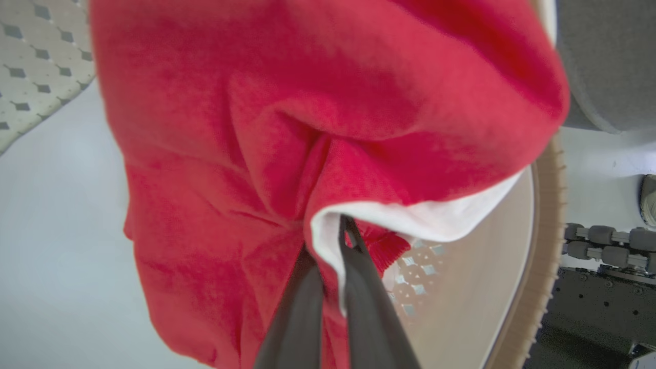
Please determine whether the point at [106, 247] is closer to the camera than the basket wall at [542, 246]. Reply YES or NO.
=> NO
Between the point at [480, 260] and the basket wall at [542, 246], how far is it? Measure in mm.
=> Roughly 24 millimetres
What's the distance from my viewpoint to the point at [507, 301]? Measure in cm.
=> Roughly 10.0 centimetres
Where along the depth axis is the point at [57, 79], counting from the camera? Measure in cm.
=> Roughly 11.9 centimetres
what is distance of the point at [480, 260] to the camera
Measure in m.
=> Roughly 0.112 metres
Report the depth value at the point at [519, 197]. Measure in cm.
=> Roughly 10.3 centimetres
